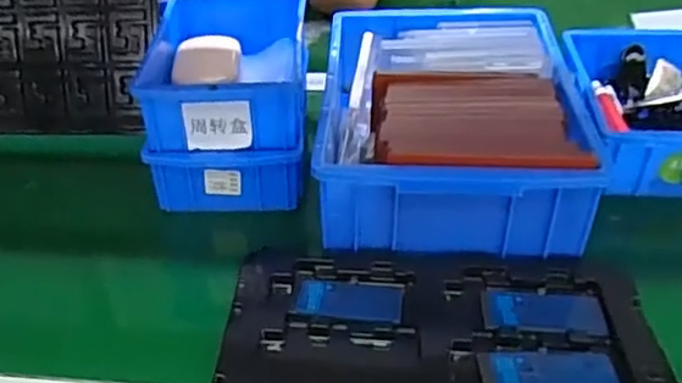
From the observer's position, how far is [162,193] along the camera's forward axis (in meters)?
0.580

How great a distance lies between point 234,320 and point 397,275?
0.125 m

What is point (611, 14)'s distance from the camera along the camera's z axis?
2.958 ft

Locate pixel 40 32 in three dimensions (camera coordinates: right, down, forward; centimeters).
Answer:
(-30.6, -16.3, 68.3)

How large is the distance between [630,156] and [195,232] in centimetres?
36.3

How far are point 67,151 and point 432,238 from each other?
0.418 m

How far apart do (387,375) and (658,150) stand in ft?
0.957

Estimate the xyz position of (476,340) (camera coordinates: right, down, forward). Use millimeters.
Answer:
(87, 98, 473)

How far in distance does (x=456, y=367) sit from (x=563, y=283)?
0.383ft

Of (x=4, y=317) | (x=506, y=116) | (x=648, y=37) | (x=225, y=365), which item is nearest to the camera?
(x=225, y=365)

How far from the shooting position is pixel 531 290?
20.35 inches

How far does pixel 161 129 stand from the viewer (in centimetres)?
55.0

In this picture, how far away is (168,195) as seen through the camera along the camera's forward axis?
1.908 feet

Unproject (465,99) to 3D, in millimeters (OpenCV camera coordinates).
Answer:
(101, -76, 602)

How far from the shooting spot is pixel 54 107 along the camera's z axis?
70.4cm

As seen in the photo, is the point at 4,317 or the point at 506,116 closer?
the point at 506,116

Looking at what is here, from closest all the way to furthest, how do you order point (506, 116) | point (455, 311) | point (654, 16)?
point (455, 311), point (506, 116), point (654, 16)

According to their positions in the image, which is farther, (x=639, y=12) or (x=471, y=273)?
(x=639, y=12)

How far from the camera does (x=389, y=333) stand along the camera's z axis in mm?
481

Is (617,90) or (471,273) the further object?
(617,90)

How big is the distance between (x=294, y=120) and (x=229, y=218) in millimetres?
120

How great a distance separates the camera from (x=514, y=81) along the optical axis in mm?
617

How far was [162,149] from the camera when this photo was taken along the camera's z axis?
559 millimetres
